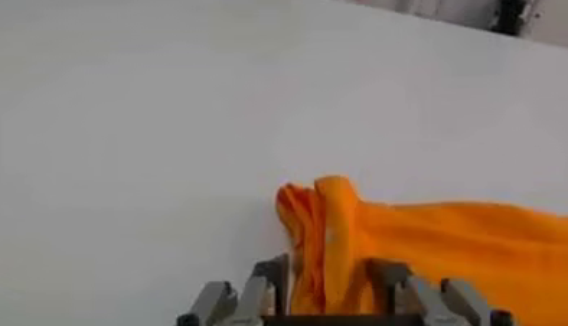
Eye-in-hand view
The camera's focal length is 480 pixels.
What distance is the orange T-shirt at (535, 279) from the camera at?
24.9 centimetres or so.
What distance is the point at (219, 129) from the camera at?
30.7 centimetres or so.
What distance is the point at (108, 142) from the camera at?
27.5 centimetres or so.
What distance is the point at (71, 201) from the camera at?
23.4 centimetres or so.
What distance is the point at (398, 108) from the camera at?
37.4 centimetres or so.
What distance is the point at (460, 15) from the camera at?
199.1 centimetres or so.
